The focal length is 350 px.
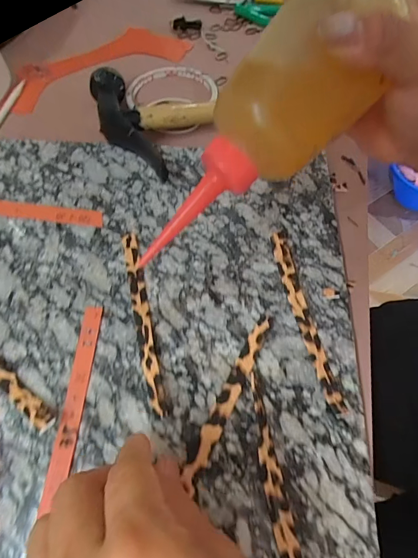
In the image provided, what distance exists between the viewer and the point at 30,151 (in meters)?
0.310

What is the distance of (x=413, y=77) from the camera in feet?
0.545

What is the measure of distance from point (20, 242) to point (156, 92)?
0.723 feet

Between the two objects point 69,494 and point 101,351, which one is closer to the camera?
point 69,494

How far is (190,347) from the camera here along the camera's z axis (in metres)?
0.230

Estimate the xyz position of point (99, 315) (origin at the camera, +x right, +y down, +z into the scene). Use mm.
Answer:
(-74, 25, 238)

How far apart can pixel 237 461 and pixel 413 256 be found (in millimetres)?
1056

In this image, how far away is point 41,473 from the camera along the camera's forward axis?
197mm

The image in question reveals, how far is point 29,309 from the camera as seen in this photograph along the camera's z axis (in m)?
0.242

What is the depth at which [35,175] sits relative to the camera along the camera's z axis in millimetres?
298

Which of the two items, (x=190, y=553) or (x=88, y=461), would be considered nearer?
(x=190, y=553)

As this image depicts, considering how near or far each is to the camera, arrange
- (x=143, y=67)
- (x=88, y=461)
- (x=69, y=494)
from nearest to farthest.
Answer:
(x=69, y=494)
(x=88, y=461)
(x=143, y=67)

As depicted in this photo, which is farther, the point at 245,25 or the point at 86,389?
the point at 245,25

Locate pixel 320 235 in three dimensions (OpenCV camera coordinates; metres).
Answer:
(0.085, -0.033, 0.268)

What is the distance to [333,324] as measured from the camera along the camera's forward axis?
0.774 ft

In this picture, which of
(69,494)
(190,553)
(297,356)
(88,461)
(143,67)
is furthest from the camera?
(143,67)

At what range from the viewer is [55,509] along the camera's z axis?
0.136 metres

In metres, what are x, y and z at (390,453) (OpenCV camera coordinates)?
(0.164, 0.158, 0.318)

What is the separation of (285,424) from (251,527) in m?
0.055

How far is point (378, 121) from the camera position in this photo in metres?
0.204

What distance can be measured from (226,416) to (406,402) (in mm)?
219

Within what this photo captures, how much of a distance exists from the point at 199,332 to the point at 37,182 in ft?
0.621

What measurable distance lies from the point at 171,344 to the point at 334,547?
13.9 centimetres
